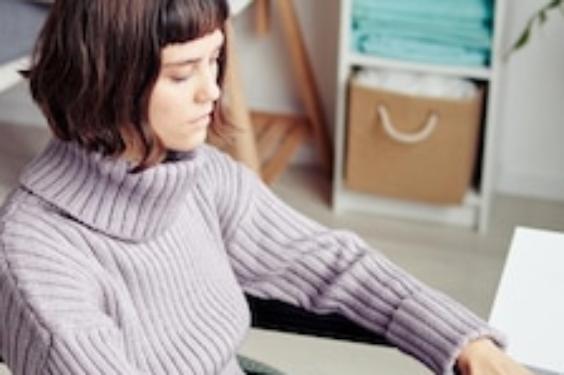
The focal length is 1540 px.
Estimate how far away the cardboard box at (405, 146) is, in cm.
348.8
